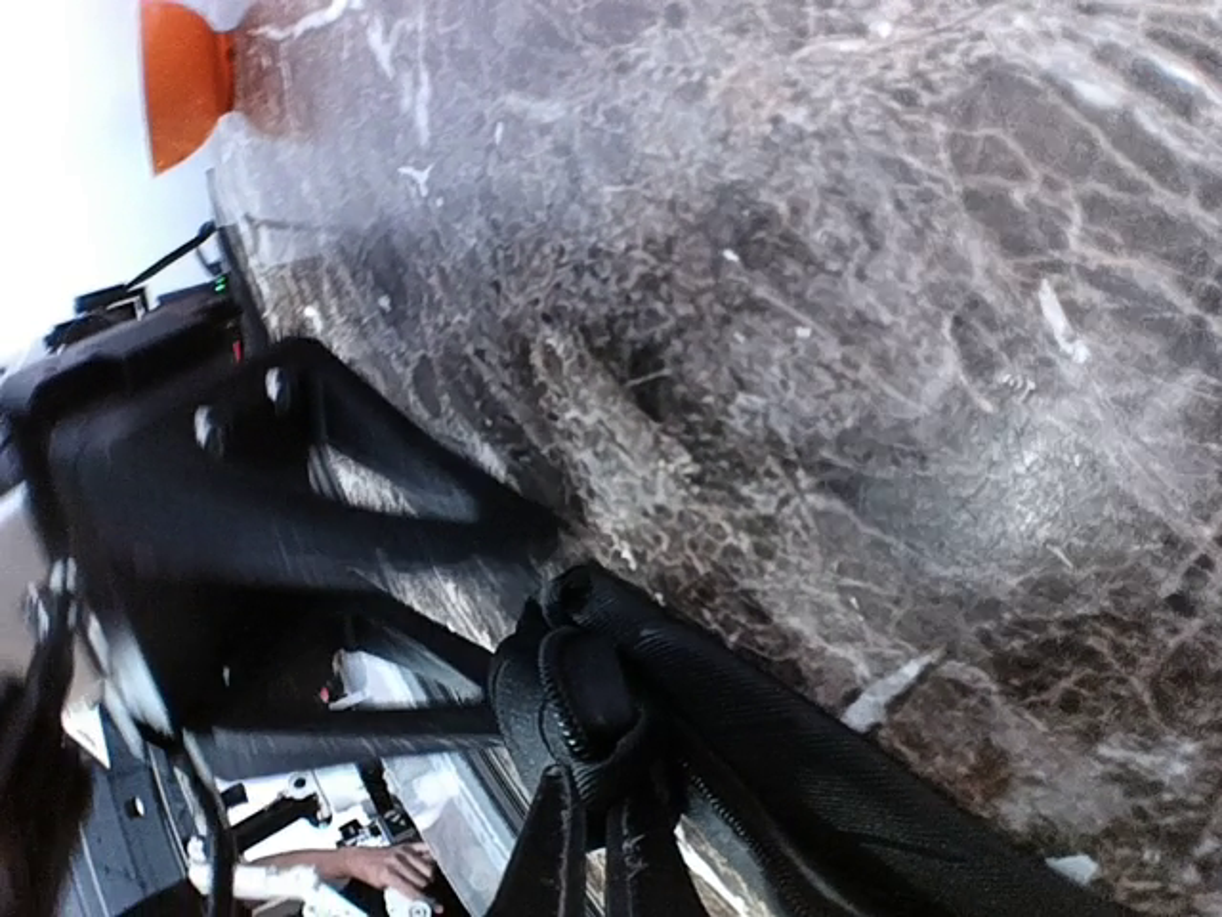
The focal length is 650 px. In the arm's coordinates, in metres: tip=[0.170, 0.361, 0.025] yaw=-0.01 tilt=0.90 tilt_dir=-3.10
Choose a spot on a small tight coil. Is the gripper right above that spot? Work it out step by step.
Small tight coil: at (579, 692)
Spot straight below the gripper: (683, 733)
Gap right in the picture ≈ -0.004 m
Gap up in the picture ≈ 0.020 m
Picture right, in the arm's axes = (cos(yaw), sin(yaw)) = (cos(-0.01), sin(-0.01)) = (1.000, -0.010)
Picture up, in the arm's axes = (-sin(yaw), cos(yaw)) = (0.010, 1.000)
Move = gap right * picture right + gap up * picture up = -0.004 * (1.000, -0.010) + 0.020 * (0.010, 1.000) = (-0.004, 0.020) m
Target = tip + move = (0.170, 0.361) + (-0.004, 0.020) = (0.166, 0.381) m
Distance to move = sqrt((-0.004)^2 + 0.020^2) = 0.02040 m
Lined up (within 0.02 m)? 0.02040 >= 0.02, so no
